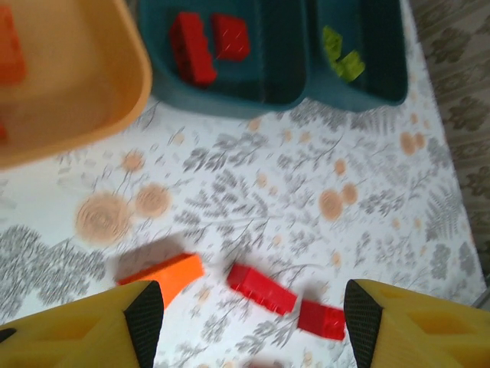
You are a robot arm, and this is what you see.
(1) In 'from the camera, the orange brick seen at <164, 276> is on the ___ of the red brick seen at <262, 289>', which option is correct, right or left?
Solution: Left
(2) Suppose the picture is mirrored left-to-right. Is the orange brick seen at <164, 276> then to the right or left of the red brick seen at <262, 289>?
Solution: Right
